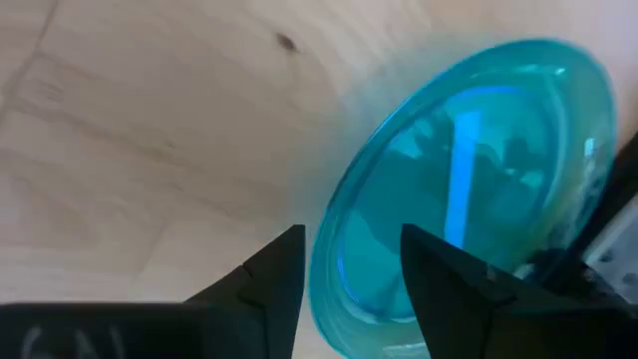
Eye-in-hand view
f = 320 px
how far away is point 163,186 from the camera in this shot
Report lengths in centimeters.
Approximately 9.4cm

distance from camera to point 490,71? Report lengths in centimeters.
Approximately 12.1cm

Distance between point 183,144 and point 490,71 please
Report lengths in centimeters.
Approximately 11.1cm

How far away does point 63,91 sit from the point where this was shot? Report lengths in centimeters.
Approximately 7.5cm

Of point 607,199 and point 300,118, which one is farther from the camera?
Point 607,199

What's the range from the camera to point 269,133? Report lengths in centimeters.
Approximately 9.9cm

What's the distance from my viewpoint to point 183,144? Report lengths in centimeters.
Approximately 9.1cm

